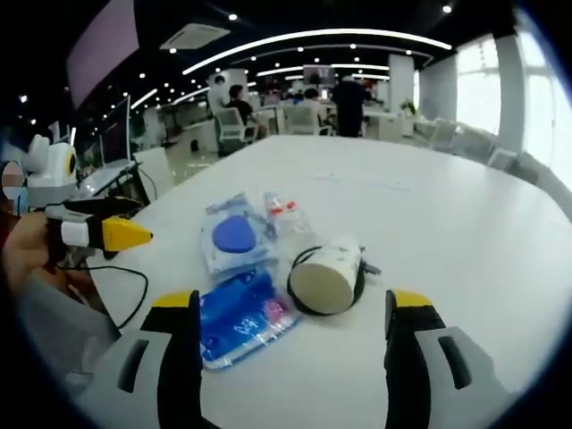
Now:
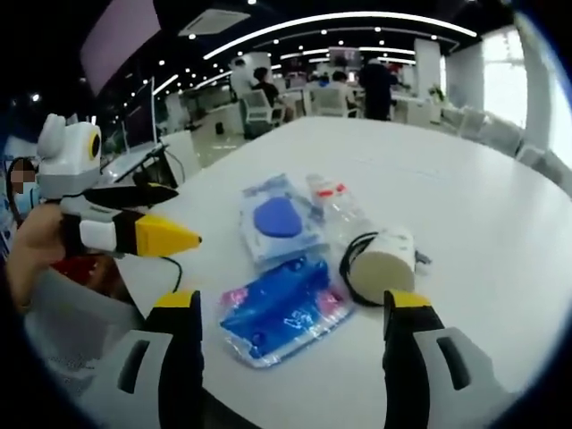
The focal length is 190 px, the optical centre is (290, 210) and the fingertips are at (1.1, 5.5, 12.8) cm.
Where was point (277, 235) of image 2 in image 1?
[232, 250]
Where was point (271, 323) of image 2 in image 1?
[223, 329]
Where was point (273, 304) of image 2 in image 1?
[224, 312]
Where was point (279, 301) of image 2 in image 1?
[230, 310]
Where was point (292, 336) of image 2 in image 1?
[241, 341]
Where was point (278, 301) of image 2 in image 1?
[230, 309]
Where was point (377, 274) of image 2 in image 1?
[312, 285]
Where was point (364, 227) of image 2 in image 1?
[311, 241]
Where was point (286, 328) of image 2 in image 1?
[236, 334]
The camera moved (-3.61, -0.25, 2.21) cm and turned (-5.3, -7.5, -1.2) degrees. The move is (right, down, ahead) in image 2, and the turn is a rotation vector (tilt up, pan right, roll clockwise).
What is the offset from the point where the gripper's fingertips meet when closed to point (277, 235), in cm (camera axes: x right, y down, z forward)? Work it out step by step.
Same point in image 1: (232, 250)
Lens distortion: too large to triangulate
Depth ≈ 29.0 cm
Right of the camera = (x − centre x) × depth / focal length = (277 − 290) × 29.0 / 190 = -2.0 cm
Down from the camera = (y − centre y) × depth / focal length = (235 − 210) × 29.0 / 190 = 3.8 cm
From the fingertips = (right, down, depth) − fingertips = (-2.0, 3.8, 29.0) − (1.1, 5.5, 12.8) = (-3.1, -1.7, 16.2) cm
Between the fingers? no
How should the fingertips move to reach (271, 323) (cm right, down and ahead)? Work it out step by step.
Same point in image 1: (223, 329)
Lens distortion: too large to triangulate
Depth ≈ 17.9 cm
Right of the camera ≈ -2.1 cm
Down from the camera ≈ 12.3 cm
From the fingertips = (right, down, depth) − fingertips = (-2.1, 12.3, 17.9) − (1.1, 5.5, 12.8) = (-3.2, 6.8, 5.1) cm
Between the fingers? no
